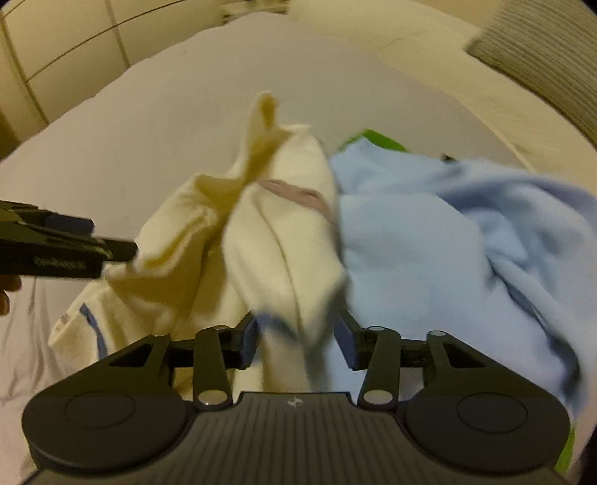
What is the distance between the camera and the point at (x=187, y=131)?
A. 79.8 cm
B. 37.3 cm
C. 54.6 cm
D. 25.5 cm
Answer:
B.
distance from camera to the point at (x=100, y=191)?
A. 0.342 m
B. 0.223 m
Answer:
A.
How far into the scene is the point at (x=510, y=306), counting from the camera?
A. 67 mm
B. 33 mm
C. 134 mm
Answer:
C.
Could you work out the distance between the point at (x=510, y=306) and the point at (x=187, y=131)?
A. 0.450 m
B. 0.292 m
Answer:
A.
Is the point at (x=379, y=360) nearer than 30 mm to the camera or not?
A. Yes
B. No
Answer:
B.
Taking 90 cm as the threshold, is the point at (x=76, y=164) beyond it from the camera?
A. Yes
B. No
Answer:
B.
